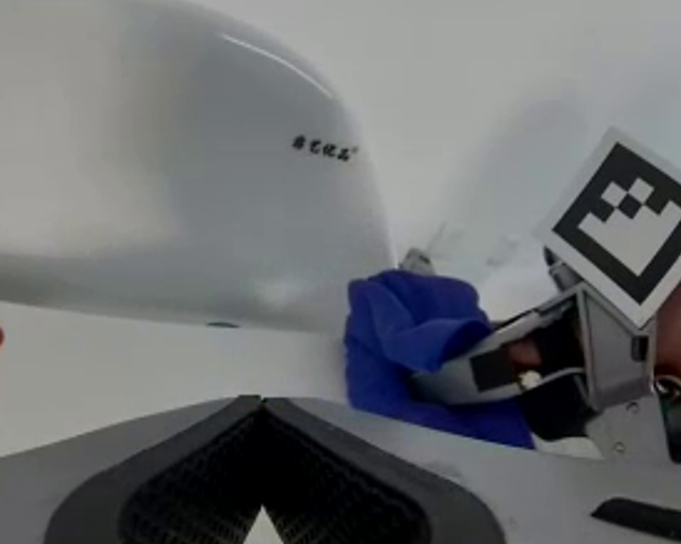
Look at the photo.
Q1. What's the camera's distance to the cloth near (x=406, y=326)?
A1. About 0.23 metres

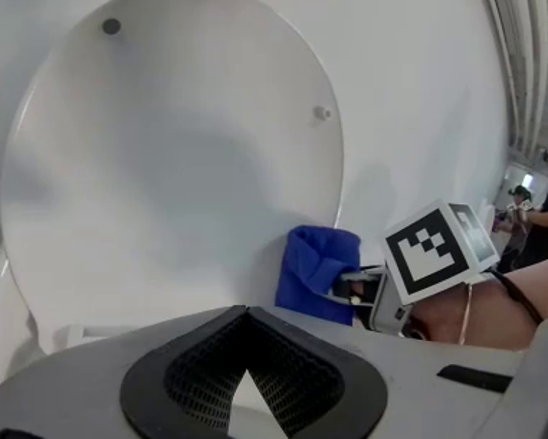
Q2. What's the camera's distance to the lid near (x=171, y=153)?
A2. About 0.21 metres

